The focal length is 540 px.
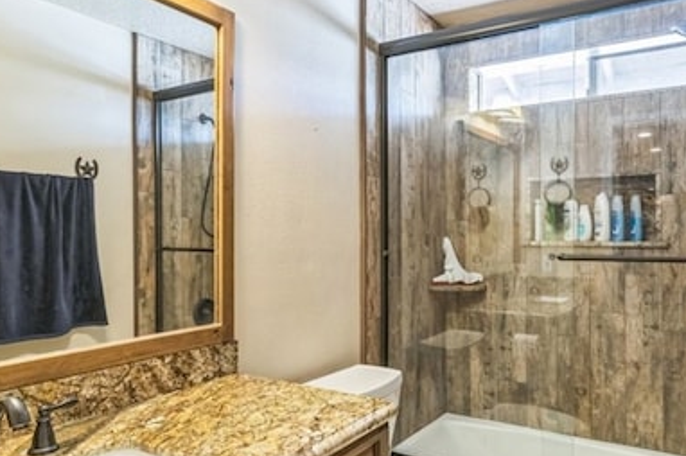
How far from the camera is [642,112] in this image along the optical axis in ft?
8.62

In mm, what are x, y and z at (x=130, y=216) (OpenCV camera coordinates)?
(-555, -27, 1432)

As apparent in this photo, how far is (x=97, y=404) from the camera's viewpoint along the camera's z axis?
1.27 m

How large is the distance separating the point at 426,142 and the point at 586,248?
1.00m

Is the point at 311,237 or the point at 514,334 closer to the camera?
the point at 311,237

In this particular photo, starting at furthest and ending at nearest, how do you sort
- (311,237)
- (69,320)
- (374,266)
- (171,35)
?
(374,266)
(311,237)
(171,35)
(69,320)

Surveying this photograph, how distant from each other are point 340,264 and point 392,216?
491 mm

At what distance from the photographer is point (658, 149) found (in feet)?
8.51

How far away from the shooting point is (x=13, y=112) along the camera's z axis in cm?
120

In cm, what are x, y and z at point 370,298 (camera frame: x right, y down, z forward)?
(13, 33, 241)

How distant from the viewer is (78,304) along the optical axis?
4.25 ft

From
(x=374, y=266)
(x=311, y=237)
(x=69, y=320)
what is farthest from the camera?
(x=374, y=266)

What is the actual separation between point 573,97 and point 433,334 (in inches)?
55.4

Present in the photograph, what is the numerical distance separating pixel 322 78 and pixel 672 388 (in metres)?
2.21

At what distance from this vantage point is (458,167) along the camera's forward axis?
2922 mm

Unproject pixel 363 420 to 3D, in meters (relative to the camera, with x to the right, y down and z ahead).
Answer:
(0.05, 0.43, 1.17)

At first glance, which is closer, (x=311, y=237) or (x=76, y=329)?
(x=76, y=329)

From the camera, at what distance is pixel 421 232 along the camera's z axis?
109 inches

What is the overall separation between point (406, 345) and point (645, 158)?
1507mm

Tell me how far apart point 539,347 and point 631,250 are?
67 cm

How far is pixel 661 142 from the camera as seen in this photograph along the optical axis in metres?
2.59

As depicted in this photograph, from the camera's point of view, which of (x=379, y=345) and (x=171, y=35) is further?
(x=379, y=345)

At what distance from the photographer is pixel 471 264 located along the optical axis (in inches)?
114
